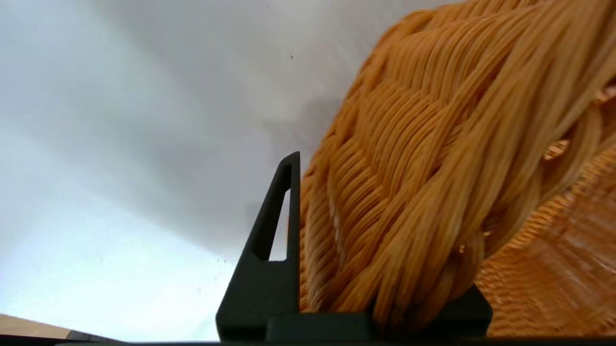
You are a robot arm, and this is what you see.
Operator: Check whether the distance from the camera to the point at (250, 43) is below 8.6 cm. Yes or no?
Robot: no
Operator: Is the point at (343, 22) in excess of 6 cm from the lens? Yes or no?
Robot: yes
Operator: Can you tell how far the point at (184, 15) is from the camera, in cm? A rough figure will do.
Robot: 12 cm
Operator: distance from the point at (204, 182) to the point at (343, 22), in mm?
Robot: 107 mm
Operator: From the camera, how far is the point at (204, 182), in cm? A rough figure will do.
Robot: 17 cm
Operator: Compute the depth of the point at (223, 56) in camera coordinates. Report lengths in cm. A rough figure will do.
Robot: 13 cm
